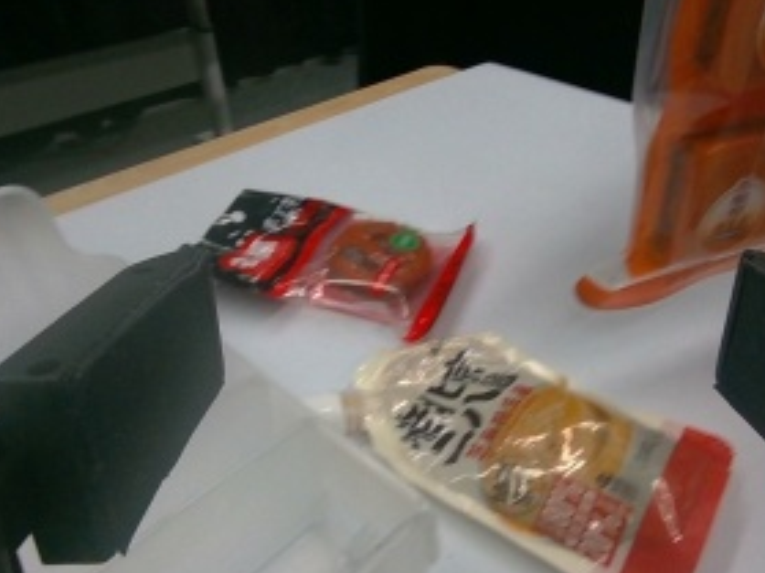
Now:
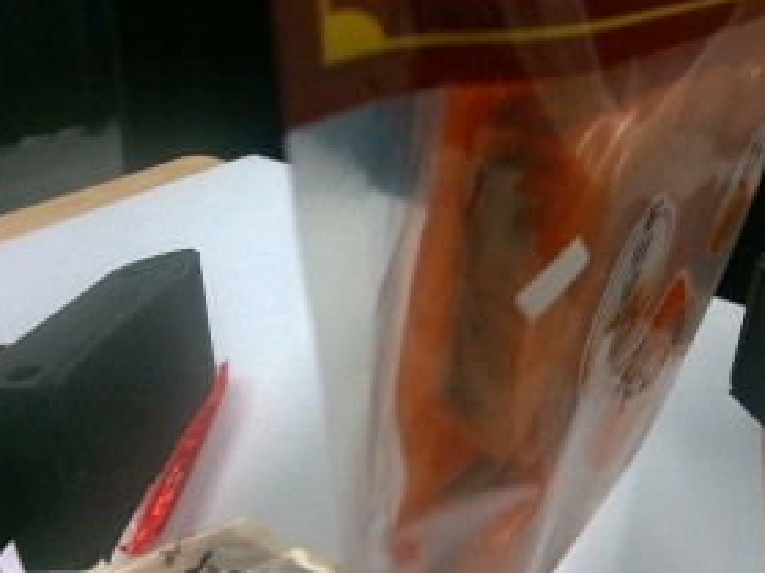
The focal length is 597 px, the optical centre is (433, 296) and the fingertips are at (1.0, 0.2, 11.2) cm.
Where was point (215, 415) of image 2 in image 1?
[464, 261]
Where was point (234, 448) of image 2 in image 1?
[479, 288]
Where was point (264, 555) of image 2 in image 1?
[505, 360]
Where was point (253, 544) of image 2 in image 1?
[496, 351]
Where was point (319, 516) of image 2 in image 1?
[547, 344]
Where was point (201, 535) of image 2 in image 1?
[457, 338]
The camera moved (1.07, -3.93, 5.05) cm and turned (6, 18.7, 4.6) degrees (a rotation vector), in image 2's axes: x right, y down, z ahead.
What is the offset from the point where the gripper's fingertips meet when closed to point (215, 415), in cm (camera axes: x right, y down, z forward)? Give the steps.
In image 1: (464, 261)
Lens distortion: small
Without the rotation = (464, 261) rotated by (-6, -18.7, -4.6) degrees = (264, 330)
Shift in y = 330 - 415 = -85 px
Pixels from centre = 330 - 296 = 34 px
Depth = (focal length * move down - pixels from centre * move ahead) / shift = (597 * (-3.93) - 34 * 5.05) / (-85) = (-2346.21 - 171.7) / (-85) = -2517.91 / (-85) = 29.6 cm
Right of the camera = (x - centre x) * depth / focal length = (215 - 433) * 29.6 / 597 = -10.8 cm
Down from the camera = (y - centre y) * depth / focal length = (415 - 296) * 29.6 / 597 = 5.9 cm
Offset = (right, down, depth) - fingertips = (-10.8, 5.9, 29.6) - (1.0, 0.2, 11.2) = (-11.8, 5.7, 18.4) cm
Between the fingers? no
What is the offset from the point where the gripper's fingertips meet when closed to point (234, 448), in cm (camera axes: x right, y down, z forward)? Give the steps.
In image 1: (479, 288)
Lens distortion: small
Without the rotation = (479, 288) rotated by (-6, -18.7, -4.6) degrees = (282, 356)
Shift in y = 356 - 448 = -92 px
Pixels from centre = 356 - 296 = 60 px
Depth = (focal length * move down - pixels from centre * move ahead) / shift = (597 * (-3.93) - 60 * 5.05) / (-92) = (-2346.21 - 303) / (-92) = -2649.21 / (-92) = 28.8 cm
Right of the camera = (x - centre x) * depth / focal length = (234 - 433) * 28.8 / 597 = -9.6 cm
Down from the camera = (y - centre y) * depth / focal length = (448 - 296) * 28.8 / 597 = 7.3 cm
Offset = (right, down, depth) - fingertips = (-9.6, 7.3, 28.8) - (1.0, 0.2, 11.2) = (-10.6, 7.1, 17.6) cm
Between the fingers? no
